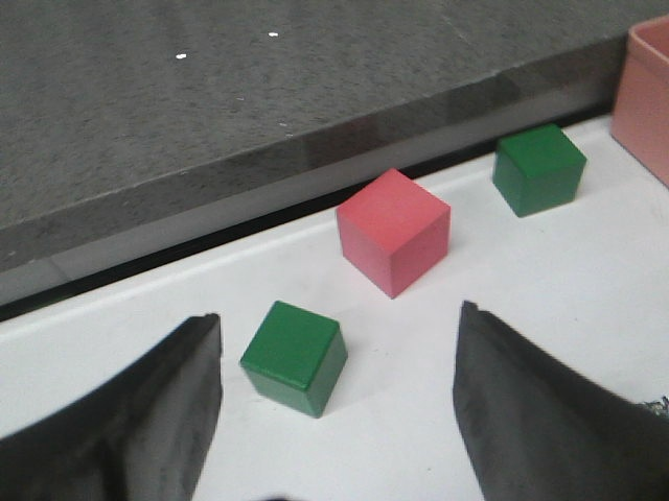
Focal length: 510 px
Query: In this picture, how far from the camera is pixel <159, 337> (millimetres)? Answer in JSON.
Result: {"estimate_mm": 398}
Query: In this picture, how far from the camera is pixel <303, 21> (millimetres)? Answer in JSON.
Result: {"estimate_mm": 492}
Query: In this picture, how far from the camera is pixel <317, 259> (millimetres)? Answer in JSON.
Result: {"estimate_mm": 424}
